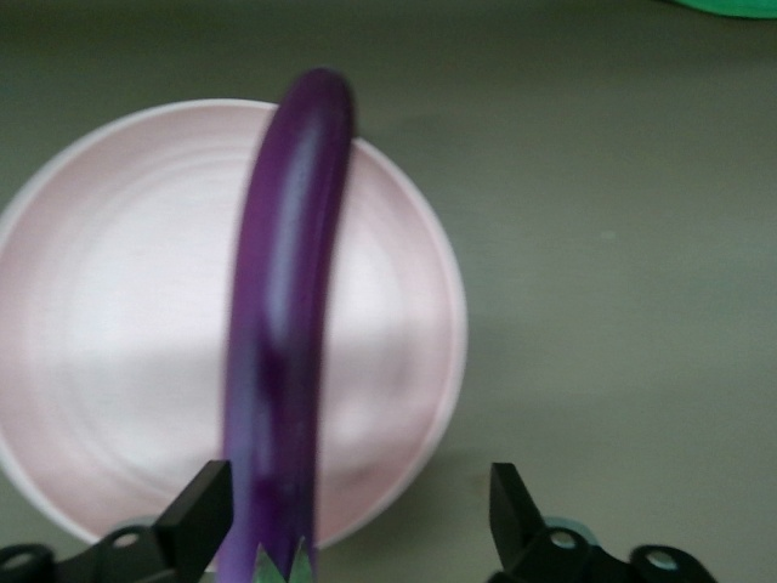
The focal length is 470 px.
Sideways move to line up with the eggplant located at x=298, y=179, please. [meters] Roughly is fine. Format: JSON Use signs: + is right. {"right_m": -0.03}
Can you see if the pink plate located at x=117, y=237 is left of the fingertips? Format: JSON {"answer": true}
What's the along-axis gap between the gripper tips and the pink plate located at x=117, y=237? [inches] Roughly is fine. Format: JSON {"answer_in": 2}
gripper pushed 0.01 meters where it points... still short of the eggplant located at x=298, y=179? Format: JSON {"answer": true}
